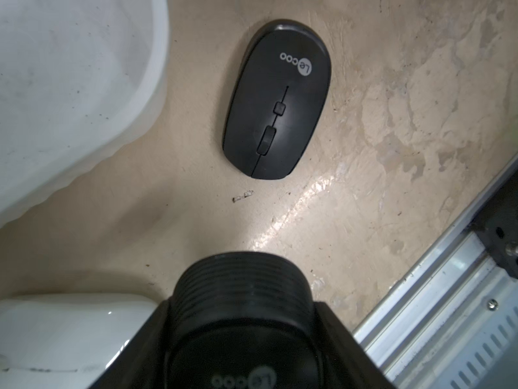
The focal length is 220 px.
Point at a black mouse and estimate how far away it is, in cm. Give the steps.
Position in the image: (285, 76)
Edge pixels: (234, 87), (320, 113)
Size in pixels = √((320 − 234)² + (113 − 87)²) = 90 px
True size ≈ 5.5 cm
Distance = focal length × true size ÷ size in pixels = 220 × 5.5 ÷ 90 = 13.4 cm
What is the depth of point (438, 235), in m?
0.188
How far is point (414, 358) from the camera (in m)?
0.191
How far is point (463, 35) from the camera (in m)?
0.175
